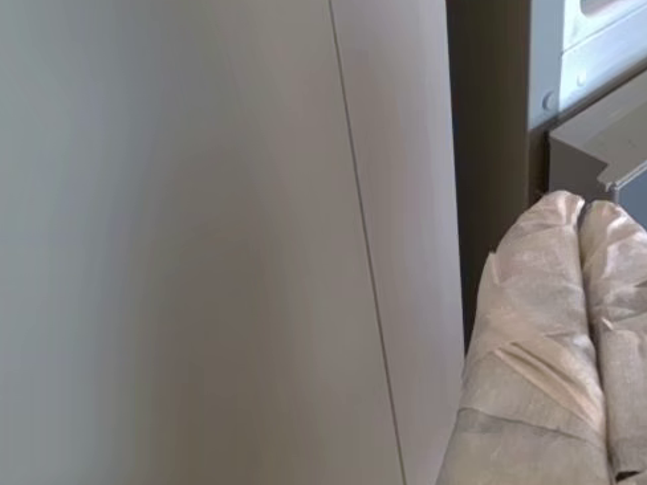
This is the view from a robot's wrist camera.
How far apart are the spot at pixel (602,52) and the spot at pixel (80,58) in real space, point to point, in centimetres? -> Just about 29.2 cm.
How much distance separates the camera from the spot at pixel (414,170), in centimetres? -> Approximately 42.5 cm.
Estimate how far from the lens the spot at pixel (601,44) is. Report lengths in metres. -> The spot at pixel (601,44) sits about 0.460 m away.
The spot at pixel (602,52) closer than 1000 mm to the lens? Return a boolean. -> True
